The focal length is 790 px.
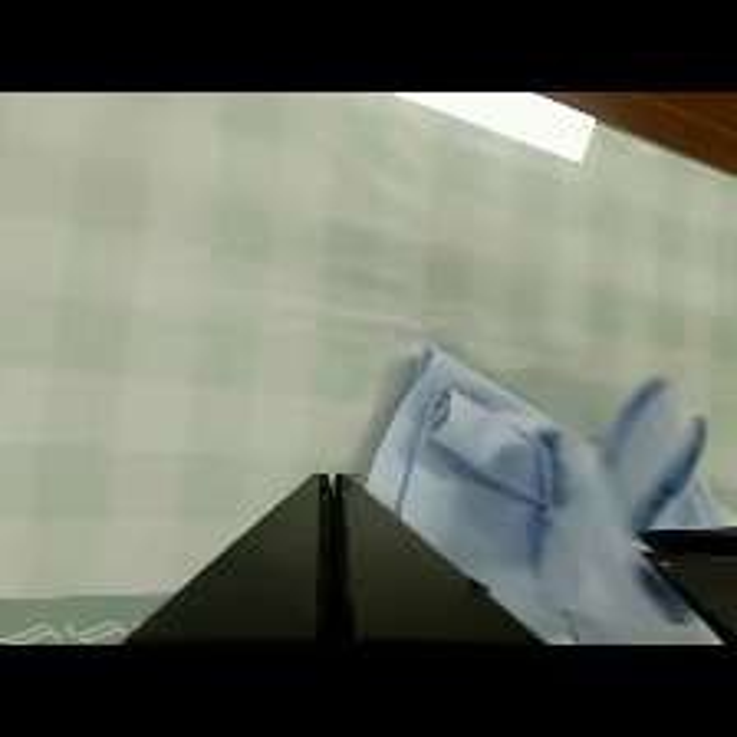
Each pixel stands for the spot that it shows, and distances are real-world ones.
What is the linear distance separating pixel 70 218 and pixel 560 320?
354 mm

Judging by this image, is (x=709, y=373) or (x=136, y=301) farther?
(x=709, y=373)

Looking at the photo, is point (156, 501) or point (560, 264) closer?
point (156, 501)

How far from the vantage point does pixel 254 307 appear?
0.467 meters

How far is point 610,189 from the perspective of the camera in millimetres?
622

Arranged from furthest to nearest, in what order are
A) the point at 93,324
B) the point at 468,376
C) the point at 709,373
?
the point at 709,373 → the point at 468,376 → the point at 93,324

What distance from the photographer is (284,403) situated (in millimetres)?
472

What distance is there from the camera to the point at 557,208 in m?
0.593

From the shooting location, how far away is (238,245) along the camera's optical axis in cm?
46.3

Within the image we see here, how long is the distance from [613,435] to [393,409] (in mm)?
203

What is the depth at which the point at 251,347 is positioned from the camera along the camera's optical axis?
46.4 cm

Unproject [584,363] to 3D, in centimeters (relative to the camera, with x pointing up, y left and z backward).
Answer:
(1.4, -18.2, -59.8)

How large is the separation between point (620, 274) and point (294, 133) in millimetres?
292

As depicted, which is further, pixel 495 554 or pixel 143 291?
pixel 495 554

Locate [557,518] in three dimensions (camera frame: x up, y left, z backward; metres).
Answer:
(-0.099, -0.155, -0.573)

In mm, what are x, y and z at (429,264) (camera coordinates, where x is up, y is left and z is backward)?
(78, -58, -532)

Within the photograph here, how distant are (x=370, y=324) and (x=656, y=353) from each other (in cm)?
27.1

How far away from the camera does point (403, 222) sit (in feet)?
1.714

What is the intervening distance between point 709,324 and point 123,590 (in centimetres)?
52.4

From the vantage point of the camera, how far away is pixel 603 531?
598 mm

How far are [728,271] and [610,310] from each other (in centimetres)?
15.4

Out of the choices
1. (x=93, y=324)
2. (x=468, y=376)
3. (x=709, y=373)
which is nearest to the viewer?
(x=93, y=324)

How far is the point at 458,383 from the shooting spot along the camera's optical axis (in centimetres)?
53.7
